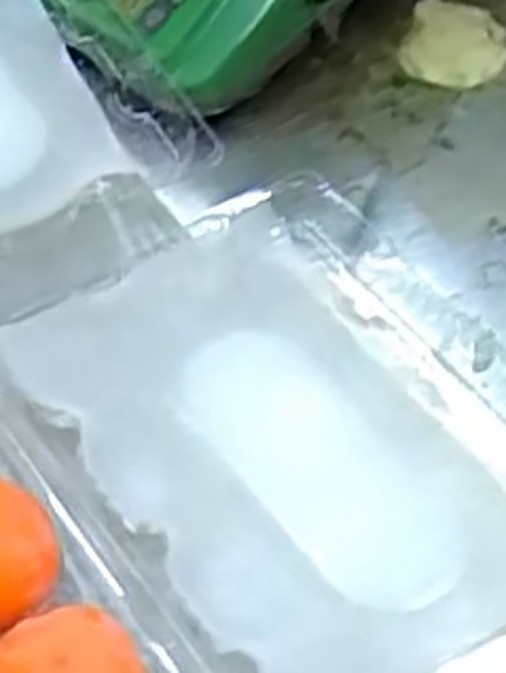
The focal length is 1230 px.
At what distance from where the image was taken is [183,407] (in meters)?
0.48

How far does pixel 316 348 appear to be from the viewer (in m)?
0.50

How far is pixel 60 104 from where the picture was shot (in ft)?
1.81

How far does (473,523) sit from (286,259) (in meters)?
0.14

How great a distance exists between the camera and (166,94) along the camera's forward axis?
549 millimetres

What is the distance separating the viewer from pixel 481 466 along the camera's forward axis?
0.48 m

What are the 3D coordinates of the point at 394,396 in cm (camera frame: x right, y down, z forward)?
(5.6, 2.4, 49.9)

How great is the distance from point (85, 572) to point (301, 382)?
11.8 cm

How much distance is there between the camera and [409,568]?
0.45 metres

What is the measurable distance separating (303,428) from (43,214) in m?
0.14

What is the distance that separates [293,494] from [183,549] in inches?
2.06

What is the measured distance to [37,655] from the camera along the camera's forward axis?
1.241ft

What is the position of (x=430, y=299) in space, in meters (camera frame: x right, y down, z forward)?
(0.073, -0.016, 0.518)

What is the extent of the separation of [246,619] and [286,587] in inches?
0.82

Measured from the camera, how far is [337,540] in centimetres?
45.7

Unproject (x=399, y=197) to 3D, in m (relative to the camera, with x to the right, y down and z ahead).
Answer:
(0.066, -0.064, 0.566)

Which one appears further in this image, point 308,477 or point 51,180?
point 51,180

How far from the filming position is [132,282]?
0.50 m

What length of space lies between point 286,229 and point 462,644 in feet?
0.62
